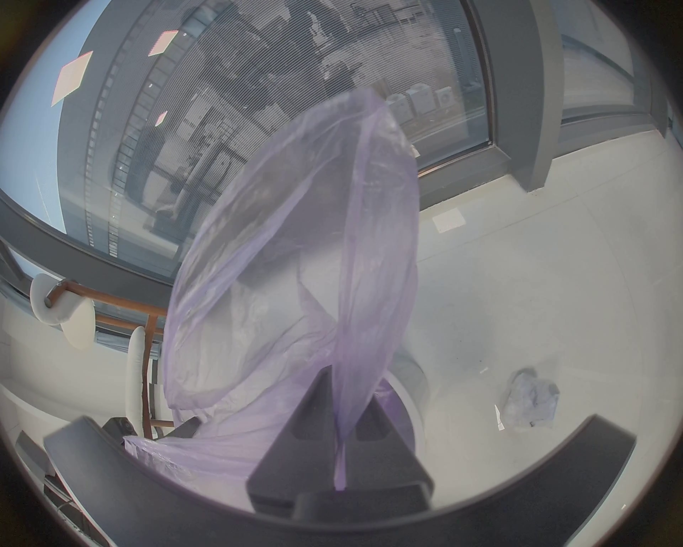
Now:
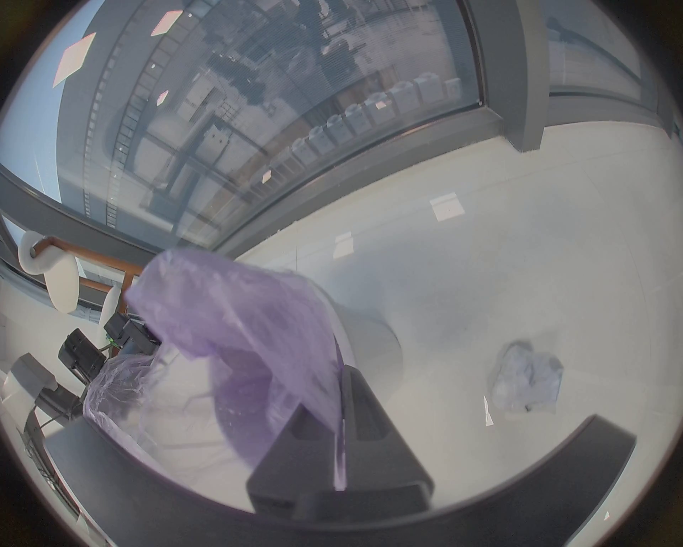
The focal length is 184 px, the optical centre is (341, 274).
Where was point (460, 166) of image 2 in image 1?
[473, 210]
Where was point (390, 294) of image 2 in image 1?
[415, 333]
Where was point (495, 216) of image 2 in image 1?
[505, 259]
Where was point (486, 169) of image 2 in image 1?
[497, 212]
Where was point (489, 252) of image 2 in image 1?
[500, 294]
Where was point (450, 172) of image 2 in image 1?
[464, 216]
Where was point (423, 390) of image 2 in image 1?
[446, 412]
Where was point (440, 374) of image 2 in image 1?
[460, 399]
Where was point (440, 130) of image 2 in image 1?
[454, 174]
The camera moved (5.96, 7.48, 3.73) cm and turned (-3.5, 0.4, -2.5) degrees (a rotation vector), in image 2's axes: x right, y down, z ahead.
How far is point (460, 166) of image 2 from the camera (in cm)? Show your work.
Match in image 1: (473, 210)
Lens distortion: too large to triangulate
Estimated depth ≈ 32.9 cm
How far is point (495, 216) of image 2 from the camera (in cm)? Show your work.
Match in image 1: (505, 259)
Lens distortion: too large to triangulate
Estimated depth ≈ 27.8 cm
